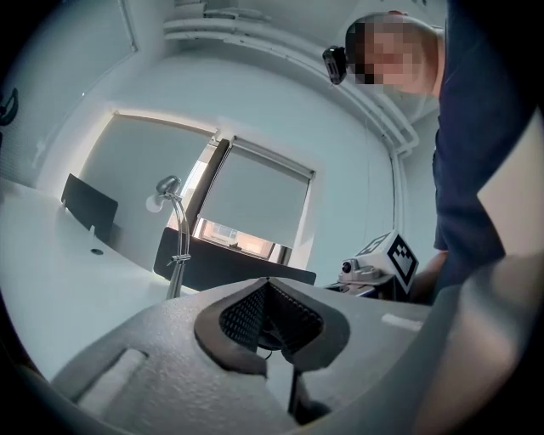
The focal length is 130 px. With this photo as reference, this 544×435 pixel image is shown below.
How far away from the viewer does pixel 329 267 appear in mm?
773

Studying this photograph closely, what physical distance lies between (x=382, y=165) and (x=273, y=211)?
1.47m

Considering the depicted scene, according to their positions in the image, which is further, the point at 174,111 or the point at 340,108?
the point at 340,108

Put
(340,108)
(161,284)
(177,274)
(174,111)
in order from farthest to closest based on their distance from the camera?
1. (340,108)
2. (174,111)
3. (161,284)
4. (177,274)

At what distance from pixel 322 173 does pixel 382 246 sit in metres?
0.94

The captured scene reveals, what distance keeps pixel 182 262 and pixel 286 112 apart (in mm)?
1189

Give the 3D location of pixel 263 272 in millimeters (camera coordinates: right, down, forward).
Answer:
(-34, 267, 575)

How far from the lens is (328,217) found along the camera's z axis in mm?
829

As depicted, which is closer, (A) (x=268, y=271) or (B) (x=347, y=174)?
(A) (x=268, y=271)

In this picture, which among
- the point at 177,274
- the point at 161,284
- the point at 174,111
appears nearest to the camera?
the point at 177,274

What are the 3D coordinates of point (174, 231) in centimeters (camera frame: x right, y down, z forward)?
(-43.7, 7.2, 50.1)

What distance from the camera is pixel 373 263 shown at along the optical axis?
5.12 inches

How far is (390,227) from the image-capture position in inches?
42.17

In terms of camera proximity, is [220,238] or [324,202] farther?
[220,238]

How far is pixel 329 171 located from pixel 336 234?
474 mm

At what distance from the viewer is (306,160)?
3.096 feet

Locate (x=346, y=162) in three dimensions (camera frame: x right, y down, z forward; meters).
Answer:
(0.656, -0.464, 0.978)

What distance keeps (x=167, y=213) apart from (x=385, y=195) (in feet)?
6.33

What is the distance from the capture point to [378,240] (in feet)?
0.51

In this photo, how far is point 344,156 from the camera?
986mm

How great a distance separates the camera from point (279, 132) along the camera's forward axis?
829 millimetres

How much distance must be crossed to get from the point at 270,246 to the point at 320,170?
0.81 m

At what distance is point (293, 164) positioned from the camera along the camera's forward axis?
999 mm
